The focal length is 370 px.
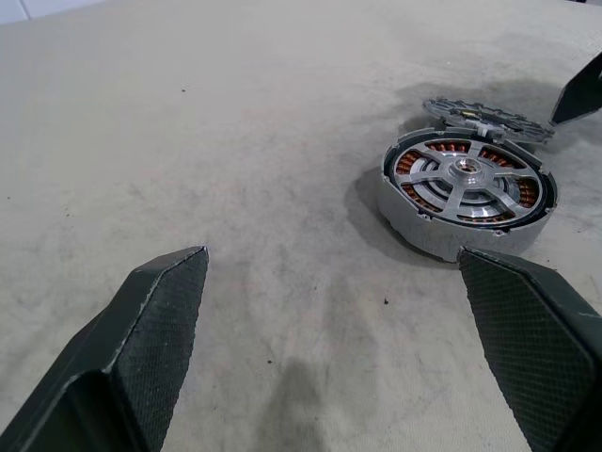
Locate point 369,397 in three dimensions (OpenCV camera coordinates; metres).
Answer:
(0.028, 0.068, 0.152)

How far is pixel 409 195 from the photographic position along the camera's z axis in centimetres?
19.2

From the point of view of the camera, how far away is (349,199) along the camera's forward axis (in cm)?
23.2

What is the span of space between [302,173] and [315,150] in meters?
0.03

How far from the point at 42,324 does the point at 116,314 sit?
0.480 ft

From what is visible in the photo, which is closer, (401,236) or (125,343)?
(125,343)

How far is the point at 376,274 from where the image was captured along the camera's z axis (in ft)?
0.64

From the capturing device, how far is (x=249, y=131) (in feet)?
0.97

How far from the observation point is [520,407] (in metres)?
0.07

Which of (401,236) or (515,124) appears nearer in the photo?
(401,236)

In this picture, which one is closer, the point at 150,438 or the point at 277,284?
the point at 150,438

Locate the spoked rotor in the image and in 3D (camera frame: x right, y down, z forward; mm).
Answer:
[467, 174], at (87, -30, 196)

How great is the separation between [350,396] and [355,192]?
125 millimetres

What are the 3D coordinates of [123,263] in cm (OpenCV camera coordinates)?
(-9.7, 1.7, 20.3)

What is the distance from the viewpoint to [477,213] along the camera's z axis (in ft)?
0.60

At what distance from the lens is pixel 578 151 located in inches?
10.77

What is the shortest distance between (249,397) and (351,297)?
67 millimetres

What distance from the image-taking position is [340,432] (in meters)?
0.14
